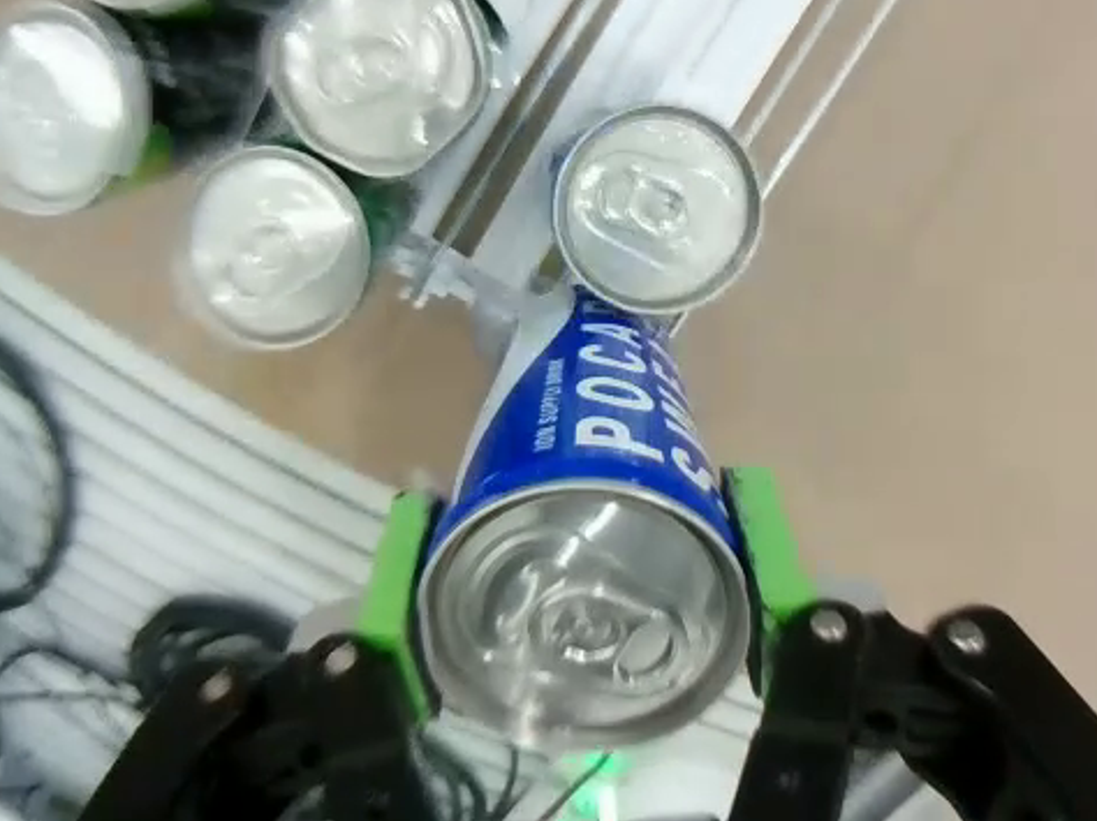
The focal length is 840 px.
Question: What distance is the can at pixel (658, 202) from the camera at? Tell me briefly.
Answer: Approximately 20.0 cm.

Question: Give your best guess for how wide the can at pixel (658, 202) is. Tell me briefly.
Answer: Around 5.1 cm, I'd say.

